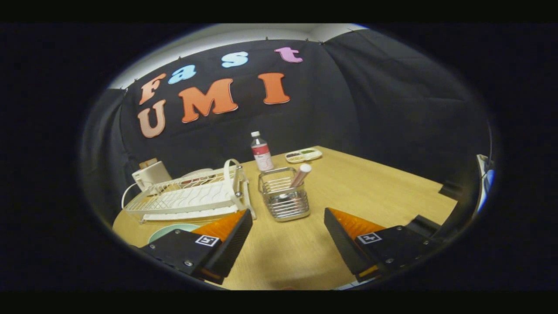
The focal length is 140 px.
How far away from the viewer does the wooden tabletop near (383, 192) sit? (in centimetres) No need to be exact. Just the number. 28
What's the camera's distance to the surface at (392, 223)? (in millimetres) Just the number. 181
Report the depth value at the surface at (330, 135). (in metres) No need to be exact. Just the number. 0.85
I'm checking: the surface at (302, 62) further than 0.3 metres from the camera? yes
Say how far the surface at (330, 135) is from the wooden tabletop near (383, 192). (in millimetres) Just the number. 636
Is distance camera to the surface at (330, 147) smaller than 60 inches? yes
